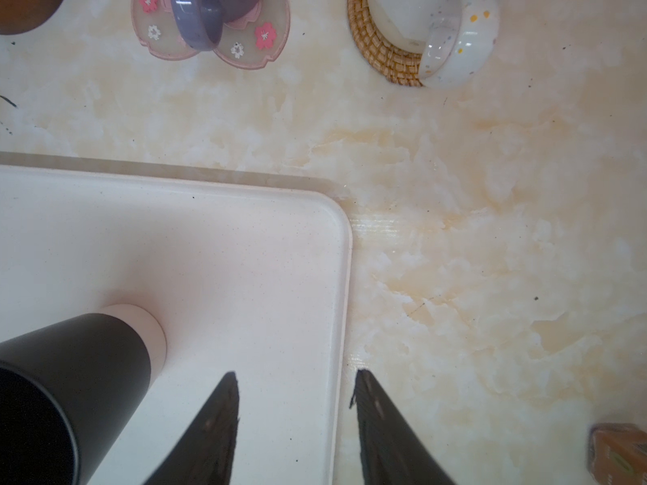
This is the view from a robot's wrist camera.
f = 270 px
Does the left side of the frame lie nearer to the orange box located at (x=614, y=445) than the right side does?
no
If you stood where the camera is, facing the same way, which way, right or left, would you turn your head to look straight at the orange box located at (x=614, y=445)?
right
